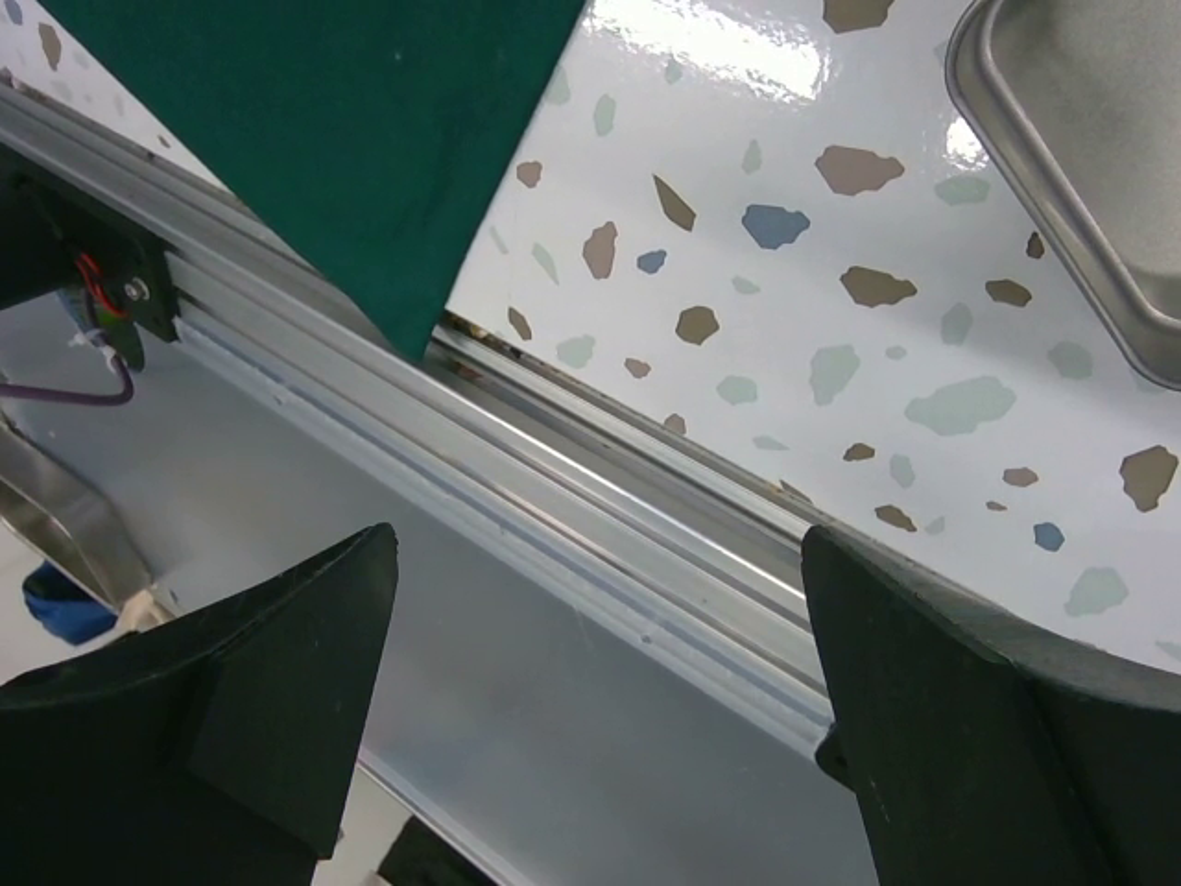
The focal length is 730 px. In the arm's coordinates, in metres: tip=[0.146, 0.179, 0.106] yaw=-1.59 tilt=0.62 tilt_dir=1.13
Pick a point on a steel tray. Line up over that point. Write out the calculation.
Steel tray: at (1089, 185)
Spot straight below the gripper: (784, 346)
Error right in the image ≈ 0.062 m
Error up in the image ≈ 0.058 m
Image right, in the arm's axes = (cos(yaw), sin(yaw)) = (cos(-1.59), sin(-1.59)) = (-0.019, -1.000)
Image up, in the arm's axes = (-sin(yaw), cos(yaw)) = (1.000, -0.019)
Move = error right × image right + error up × image up = 0.062 × (-0.019, -1.000) + 0.058 × (1.000, -0.019) = (0.057, -0.063) m
Target = tip + move = (0.146, 0.179) + (0.057, -0.063) = (0.203, 0.116) m
Length of the move = √(0.057² + (-0.063)²) = 0.085 m
Already lined up (within 0.02 m)? 0.085 ≥ 0.02, so no
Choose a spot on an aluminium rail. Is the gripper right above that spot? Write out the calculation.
Aluminium rail: at (609, 499)
Spot straight below the gripper: (784, 346)
Error right in the image ≈ -0.063 m
Error up in the image ≈ -0.089 m
Image right, in the arm's axes = (cos(yaw), sin(yaw)) = (cos(-1.59), sin(-1.59)) = (-0.019, -1.000)
Image up, in the arm's axes = (-sin(yaw), cos(yaw)) = (1.000, -0.019)
Move = error right × image right + error up × image up = -0.063 × (-0.019, -1.000) + (-0.089) × (1.000, -0.019) = (-0.088, 0.065) m
Target = tip + move = (0.146, 0.179) + (-0.088, 0.065) = (0.058, 0.244) m
Length of the move = √((-0.088)² + 0.065²) = 0.109 m
Lined up (within 0.02 m)? 0.109 ≥ 0.02, so no
